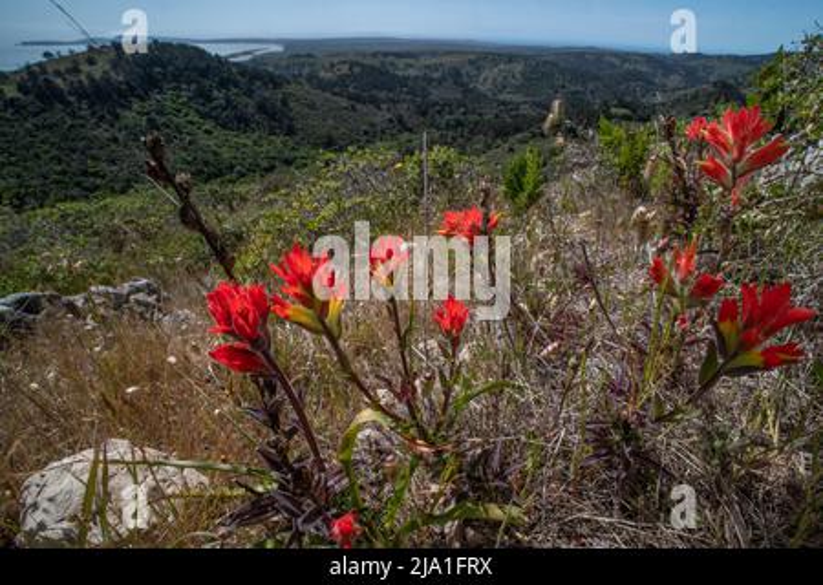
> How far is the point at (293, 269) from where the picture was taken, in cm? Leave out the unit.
47.4
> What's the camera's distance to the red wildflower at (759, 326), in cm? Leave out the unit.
47.1
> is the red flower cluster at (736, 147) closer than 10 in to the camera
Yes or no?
no
